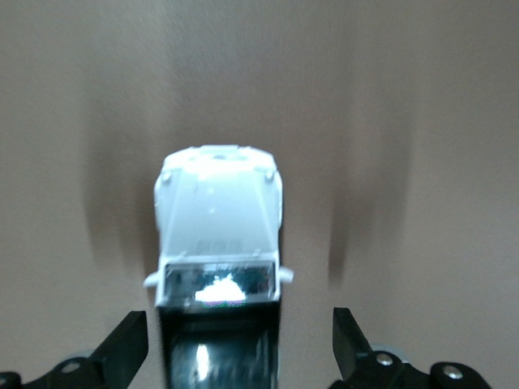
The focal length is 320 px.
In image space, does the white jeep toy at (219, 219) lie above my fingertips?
yes
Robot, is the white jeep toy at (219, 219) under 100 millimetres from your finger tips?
yes
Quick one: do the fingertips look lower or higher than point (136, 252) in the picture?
lower
